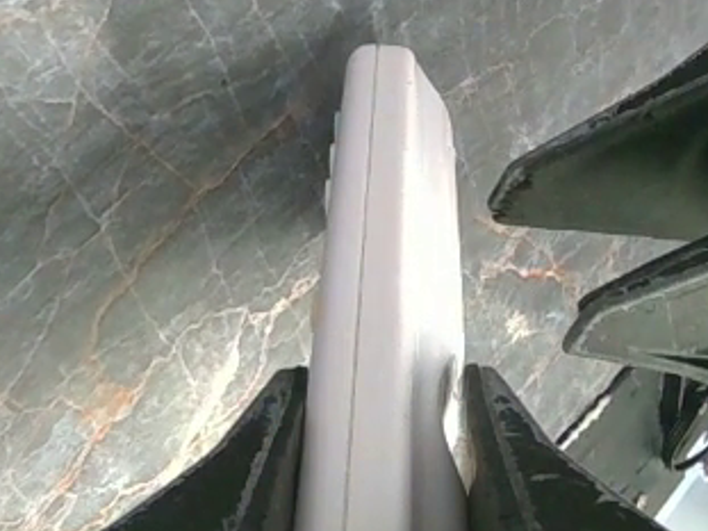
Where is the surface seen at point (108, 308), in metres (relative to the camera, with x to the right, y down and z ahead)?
(-0.044, 0.008, 0.180)

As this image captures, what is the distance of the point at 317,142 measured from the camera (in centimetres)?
21.1

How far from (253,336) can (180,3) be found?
7.4 centimetres

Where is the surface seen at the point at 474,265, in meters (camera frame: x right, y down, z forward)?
(0.034, 0.000, 0.276)

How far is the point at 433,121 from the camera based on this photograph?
0.18 m

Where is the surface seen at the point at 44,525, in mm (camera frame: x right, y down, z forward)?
(-57, 48, 184)

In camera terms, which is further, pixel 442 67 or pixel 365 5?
pixel 442 67

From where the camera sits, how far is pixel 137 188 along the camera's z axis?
0.18m

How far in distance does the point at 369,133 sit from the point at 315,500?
7.7 centimetres

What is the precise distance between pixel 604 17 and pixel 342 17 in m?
0.12

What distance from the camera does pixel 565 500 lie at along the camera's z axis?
91mm

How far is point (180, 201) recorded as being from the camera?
18.6 cm

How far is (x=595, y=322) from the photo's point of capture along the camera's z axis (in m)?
0.17

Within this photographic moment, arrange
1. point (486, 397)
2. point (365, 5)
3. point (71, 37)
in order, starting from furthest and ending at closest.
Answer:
point (365, 5) > point (71, 37) > point (486, 397)

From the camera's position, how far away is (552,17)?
269 millimetres

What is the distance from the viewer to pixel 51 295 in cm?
17.0

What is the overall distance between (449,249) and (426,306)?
0.070 ft

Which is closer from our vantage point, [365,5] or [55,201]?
[55,201]

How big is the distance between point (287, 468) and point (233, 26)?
0.10 metres

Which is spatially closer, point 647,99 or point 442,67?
point 647,99

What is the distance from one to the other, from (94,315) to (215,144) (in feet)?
0.13

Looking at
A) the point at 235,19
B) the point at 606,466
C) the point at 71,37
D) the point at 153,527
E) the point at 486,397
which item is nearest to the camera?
the point at 153,527

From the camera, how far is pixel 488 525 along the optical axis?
95 millimetres
